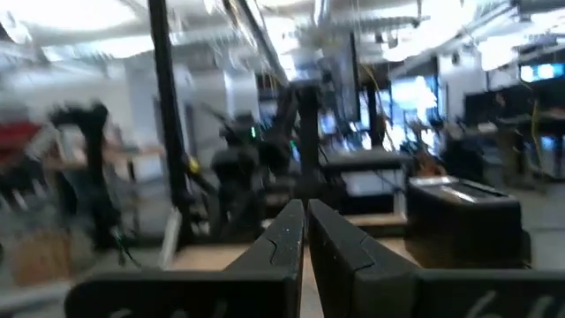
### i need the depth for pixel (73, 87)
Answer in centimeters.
389.3 cm

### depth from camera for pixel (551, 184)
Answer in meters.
3.943 m

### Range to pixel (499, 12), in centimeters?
430.8 cm

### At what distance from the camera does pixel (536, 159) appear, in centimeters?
394.8 cm

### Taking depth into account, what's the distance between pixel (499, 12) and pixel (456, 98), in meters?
1.347 m

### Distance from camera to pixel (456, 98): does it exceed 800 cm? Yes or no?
no

